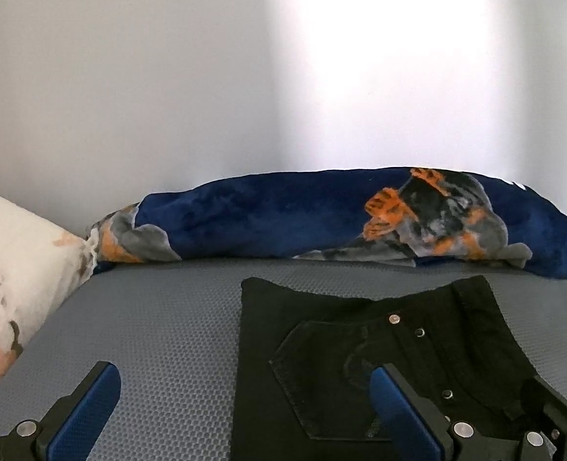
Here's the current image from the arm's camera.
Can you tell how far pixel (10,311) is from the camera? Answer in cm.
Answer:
25.1 cm
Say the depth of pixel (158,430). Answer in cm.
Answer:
18.4 cm
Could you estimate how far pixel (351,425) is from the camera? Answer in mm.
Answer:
166 mm
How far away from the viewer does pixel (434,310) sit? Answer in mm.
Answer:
247 mm
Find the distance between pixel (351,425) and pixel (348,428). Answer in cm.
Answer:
0.4 cm
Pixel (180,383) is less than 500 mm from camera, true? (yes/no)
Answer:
yes
